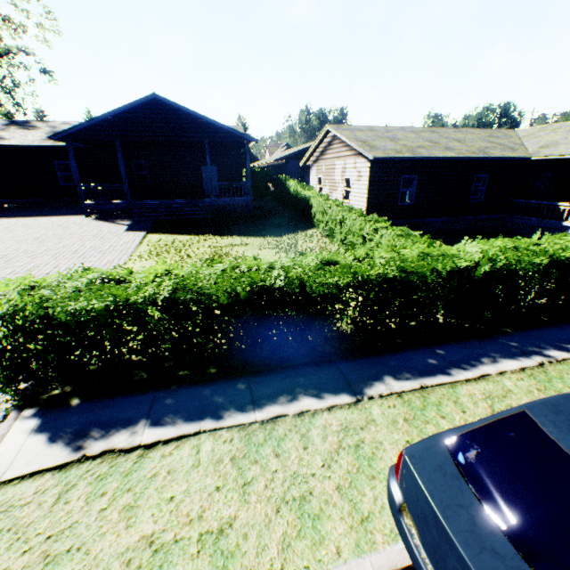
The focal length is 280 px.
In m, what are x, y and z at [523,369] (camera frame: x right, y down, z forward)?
(4.67, 1.65, 5.58)

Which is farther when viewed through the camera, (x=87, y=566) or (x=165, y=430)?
(x=165, y=430)

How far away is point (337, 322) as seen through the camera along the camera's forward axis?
7.48 metres

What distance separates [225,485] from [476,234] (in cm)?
1985

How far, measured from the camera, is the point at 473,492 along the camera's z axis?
7.73 ft

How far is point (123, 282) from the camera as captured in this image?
198 inches

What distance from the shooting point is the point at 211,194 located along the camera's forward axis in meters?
18.5

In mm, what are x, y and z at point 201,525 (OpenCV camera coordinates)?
(-921, 2655, 3152)

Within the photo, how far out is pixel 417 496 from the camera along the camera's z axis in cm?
251

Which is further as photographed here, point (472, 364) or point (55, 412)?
point (472, 364)

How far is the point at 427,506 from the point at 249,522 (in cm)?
194

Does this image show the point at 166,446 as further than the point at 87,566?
Yes

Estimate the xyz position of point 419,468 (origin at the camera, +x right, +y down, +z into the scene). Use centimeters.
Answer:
(122, 166, 258)

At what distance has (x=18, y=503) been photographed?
3.38 m

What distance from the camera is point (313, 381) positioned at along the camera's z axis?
5316 millimetres

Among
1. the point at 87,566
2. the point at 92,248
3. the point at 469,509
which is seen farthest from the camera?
the point at 92,248

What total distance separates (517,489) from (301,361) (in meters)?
3.93

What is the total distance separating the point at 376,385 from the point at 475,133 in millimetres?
23150

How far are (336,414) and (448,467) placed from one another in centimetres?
216

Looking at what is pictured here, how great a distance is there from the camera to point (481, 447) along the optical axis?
102 inches

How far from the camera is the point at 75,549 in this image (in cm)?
295

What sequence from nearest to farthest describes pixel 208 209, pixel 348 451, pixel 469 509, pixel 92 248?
pixel 469 509 → pixel 348 451 → pixel 92 248 → pixel 208 209

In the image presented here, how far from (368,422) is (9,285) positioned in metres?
6.59
